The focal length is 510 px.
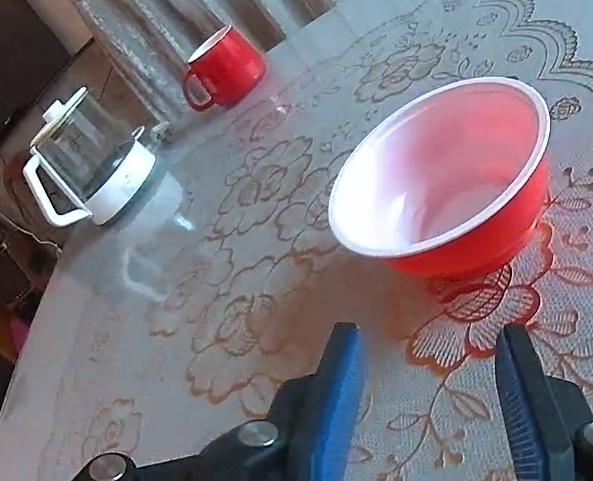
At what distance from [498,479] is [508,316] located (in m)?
0.074

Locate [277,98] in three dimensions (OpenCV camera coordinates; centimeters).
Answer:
(-2.7, -16.5, 58.7)

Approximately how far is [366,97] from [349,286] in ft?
0.706

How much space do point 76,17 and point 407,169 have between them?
77.90 inches

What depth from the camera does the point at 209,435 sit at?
0.291 metres

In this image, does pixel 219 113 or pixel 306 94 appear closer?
pixel 306 94

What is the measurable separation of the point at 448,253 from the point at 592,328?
0.067 meters

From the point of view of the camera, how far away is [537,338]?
192 mm

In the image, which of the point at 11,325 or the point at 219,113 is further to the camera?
the point at 11,325

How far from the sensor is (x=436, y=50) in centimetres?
41.4

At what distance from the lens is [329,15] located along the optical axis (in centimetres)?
70.3

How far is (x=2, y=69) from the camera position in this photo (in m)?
1.906

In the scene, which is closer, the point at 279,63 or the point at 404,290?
the point at 404,290

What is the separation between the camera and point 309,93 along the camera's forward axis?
20.88 inches

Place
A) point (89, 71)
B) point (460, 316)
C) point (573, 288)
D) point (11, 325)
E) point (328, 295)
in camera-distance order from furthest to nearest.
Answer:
point (11, 325), point (89, 71), point (328, 295), point (460, 316), point (573, 288)

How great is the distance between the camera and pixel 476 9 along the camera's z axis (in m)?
0.422

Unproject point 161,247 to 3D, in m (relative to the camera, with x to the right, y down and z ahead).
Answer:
(-0.142, 0.008, 0.522)

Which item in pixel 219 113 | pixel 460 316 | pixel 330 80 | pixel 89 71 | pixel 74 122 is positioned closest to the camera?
pixel 460 316

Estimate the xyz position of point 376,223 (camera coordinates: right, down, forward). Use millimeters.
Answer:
(41, -9, 260)

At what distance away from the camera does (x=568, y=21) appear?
31.7 cm

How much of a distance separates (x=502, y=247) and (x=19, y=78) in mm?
2293

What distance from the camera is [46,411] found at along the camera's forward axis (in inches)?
18.95

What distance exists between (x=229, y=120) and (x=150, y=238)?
0.623 ft
